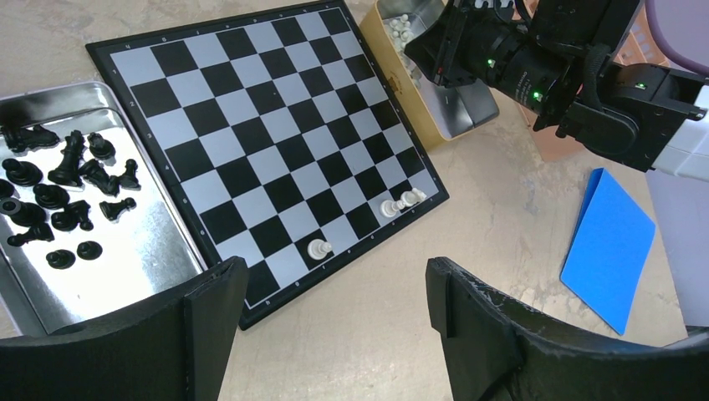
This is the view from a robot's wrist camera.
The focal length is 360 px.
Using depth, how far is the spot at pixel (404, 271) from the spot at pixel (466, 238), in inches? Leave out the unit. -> 4.2
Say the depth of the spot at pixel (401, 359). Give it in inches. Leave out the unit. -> 15.4
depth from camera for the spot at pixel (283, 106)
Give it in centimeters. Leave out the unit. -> 37.3
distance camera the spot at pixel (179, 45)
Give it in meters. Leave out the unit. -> 0.339
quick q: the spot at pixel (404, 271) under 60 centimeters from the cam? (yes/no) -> Yes.
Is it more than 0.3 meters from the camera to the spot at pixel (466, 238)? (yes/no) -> Yes.
